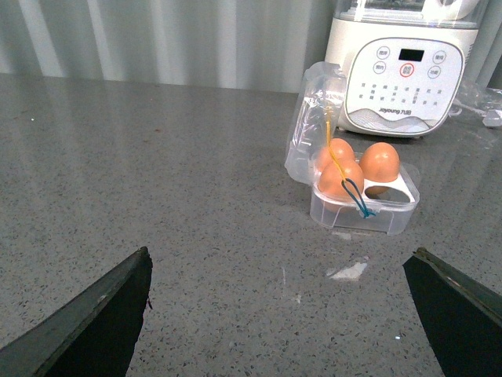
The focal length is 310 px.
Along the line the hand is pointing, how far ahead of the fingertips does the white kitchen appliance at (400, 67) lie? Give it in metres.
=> 0.388m.
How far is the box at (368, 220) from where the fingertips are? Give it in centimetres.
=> 22.4cm.
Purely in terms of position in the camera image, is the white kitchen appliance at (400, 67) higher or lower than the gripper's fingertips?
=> Higher.
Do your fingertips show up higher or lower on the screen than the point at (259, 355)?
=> Higher.
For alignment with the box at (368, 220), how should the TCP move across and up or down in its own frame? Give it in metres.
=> 0.104m to the right, then 0.103m down.
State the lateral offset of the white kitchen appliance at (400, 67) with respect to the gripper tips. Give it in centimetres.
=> 20.2cm to the right.
